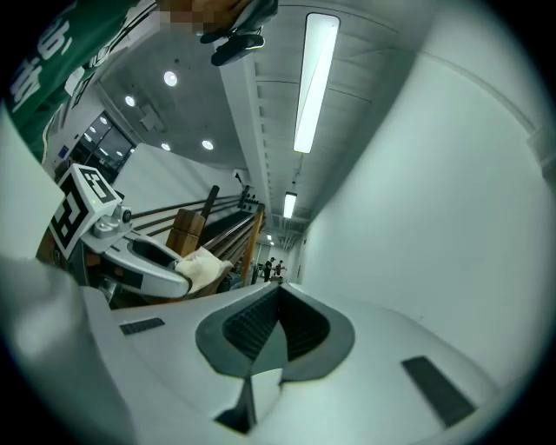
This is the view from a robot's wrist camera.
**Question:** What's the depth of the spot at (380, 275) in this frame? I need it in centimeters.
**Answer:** 57.0 centimeters

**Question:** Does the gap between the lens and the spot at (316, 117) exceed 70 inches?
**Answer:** no

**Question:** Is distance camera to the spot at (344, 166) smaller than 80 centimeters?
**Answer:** no

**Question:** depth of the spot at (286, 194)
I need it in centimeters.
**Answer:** 215.6 centimeters

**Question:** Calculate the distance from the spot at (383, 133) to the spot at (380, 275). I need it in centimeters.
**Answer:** 93.3 centimeters

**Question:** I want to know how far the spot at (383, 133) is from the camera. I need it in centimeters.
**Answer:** 67.4 centimeters

